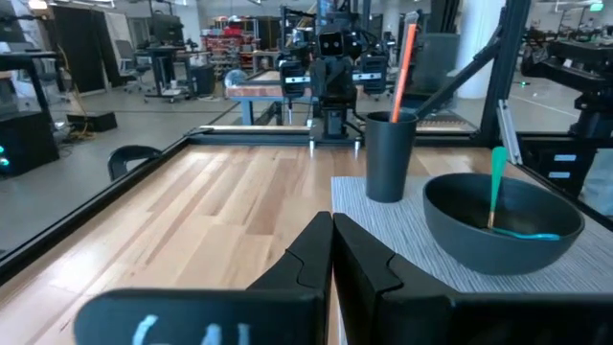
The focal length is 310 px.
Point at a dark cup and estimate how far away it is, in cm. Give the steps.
Position in the image: (390, 137)
Opposite edges: (366, 156), (409, 159)
Size in pixels = √((409 − 366)² + (159 − 156)²) = 43 px
Actual size ≈ 6.2 cm
Depth = focal length × actual size ÷ size in pixels = 310 × 6.2 ÷ 43 = 44.7 cm
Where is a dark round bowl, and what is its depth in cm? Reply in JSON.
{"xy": [533, 211], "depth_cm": 36.2}
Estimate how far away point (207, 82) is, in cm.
502.3
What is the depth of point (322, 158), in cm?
67.4
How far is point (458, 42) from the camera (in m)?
3.495
